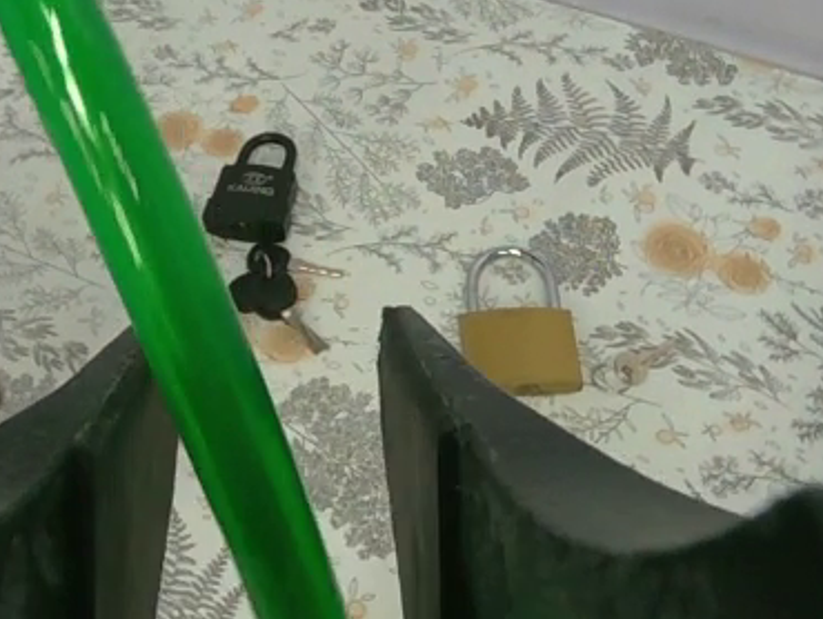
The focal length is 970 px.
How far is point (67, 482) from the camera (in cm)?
8.2
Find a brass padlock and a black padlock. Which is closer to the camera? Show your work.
Brass padlock: at (519, 339), depth ≈ 56.4 cm
Black padlock: at (256, 190), depth ≈ 64.5 cm
Compare the depths: 56.4 < 64.5
Closer to the camera: brass padlock
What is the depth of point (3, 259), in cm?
67.3
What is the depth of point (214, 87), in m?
0.744
